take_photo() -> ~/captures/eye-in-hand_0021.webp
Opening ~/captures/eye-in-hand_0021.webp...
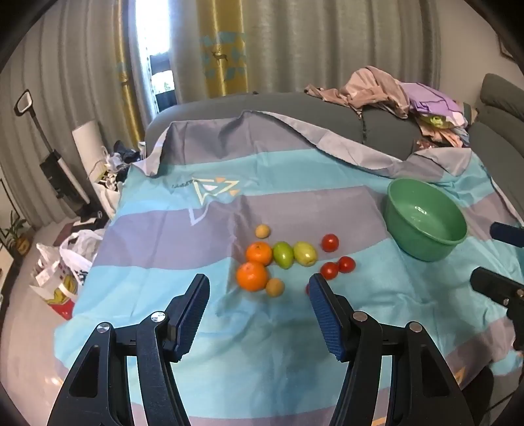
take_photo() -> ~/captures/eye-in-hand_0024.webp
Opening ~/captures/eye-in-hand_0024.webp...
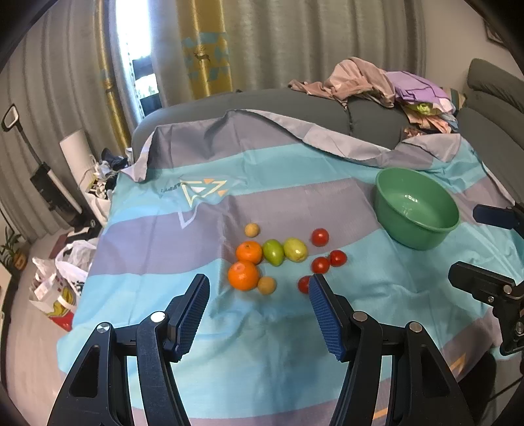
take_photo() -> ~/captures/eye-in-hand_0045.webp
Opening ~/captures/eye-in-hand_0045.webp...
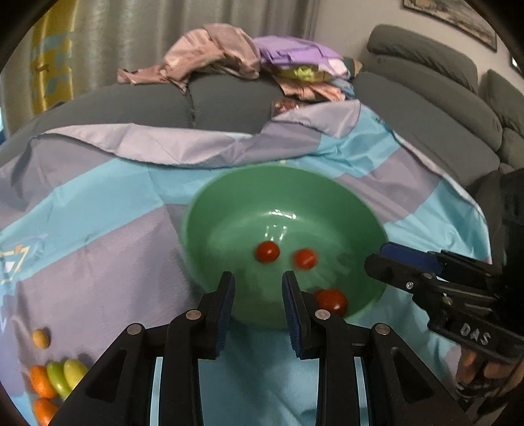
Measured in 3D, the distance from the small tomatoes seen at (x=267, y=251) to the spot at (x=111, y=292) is 19.1 centimeters.
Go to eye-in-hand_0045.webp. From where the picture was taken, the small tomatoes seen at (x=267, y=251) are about 23.1 centimeters away.
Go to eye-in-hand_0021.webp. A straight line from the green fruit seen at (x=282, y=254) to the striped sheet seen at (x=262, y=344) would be 14.2 centimeters long.
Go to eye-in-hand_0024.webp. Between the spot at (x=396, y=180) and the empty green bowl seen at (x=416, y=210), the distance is 8.8 centimeters.
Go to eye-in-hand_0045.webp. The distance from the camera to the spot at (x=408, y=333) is 17.4 centimeters.
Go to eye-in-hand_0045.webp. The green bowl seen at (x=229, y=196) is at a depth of 24.0 centimeters.
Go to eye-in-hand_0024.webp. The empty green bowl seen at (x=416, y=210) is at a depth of 37.7 centimeters.
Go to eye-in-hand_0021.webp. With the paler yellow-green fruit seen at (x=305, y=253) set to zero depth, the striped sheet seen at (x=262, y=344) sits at -9.0 centimeters.
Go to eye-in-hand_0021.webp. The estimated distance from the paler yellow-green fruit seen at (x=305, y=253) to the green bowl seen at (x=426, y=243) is 21.5 centimeters.
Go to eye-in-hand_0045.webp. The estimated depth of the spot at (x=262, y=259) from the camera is 23.3 centimeters.
